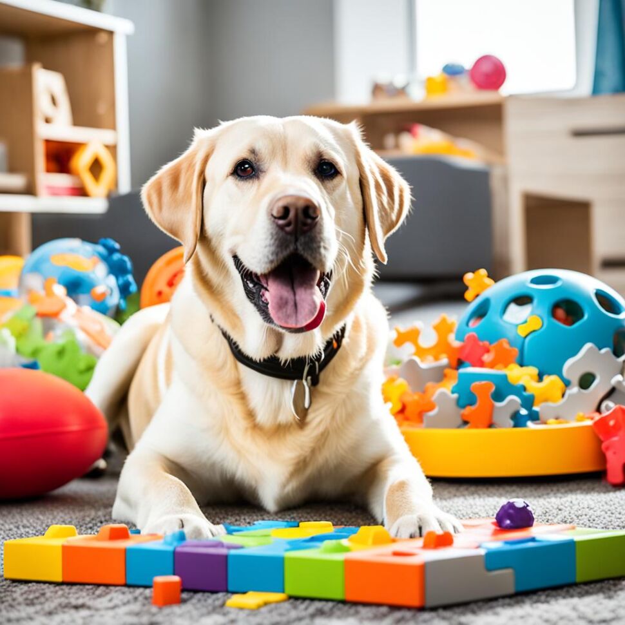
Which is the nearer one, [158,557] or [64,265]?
[158,557]

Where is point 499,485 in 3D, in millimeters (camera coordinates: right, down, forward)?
(404, 374, 2113)

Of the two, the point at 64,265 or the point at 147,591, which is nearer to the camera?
the point at 147,591

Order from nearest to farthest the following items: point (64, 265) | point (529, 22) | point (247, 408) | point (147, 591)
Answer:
point (147, 591)
point (247, 408)
point (64, 265)
point (529, 22)

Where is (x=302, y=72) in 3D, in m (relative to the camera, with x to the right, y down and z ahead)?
(-0.07, -1.73, 7.04)

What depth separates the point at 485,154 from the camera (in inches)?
246

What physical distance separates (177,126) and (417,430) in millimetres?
5290

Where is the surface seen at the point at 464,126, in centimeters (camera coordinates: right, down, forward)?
(103, -126, 663)

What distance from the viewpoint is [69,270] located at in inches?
110

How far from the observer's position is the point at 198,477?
1.88 m

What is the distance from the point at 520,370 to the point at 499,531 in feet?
3.09

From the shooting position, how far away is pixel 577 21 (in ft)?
21.5

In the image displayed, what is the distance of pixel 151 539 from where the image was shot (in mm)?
1360

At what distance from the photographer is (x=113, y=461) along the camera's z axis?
2.62 meters

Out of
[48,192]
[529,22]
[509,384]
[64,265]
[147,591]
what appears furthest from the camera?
[529,22]

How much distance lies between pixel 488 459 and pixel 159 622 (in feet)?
3.65

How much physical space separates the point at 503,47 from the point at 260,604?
613 cm

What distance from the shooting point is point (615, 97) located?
530 centimetres

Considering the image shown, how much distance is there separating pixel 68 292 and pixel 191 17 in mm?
4831

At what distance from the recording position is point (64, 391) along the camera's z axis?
2094 millimetres

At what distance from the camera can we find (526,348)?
2295 millimetres

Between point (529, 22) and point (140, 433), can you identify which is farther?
point (529, 22)

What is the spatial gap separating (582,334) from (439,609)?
1.21m
